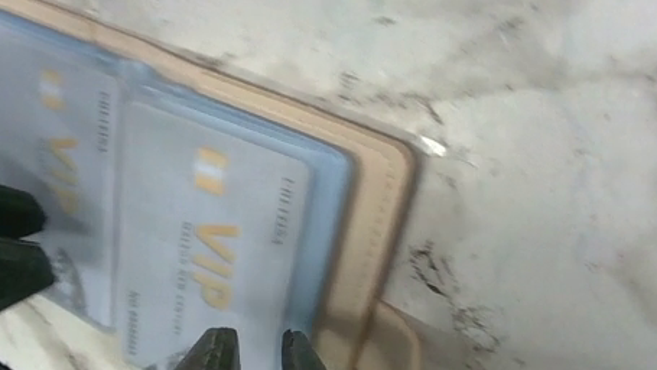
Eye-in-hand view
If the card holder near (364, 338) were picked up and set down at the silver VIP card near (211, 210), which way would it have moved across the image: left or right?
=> left
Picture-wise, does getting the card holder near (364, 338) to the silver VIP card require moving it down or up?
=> up
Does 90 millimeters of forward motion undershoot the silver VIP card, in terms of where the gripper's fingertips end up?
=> no
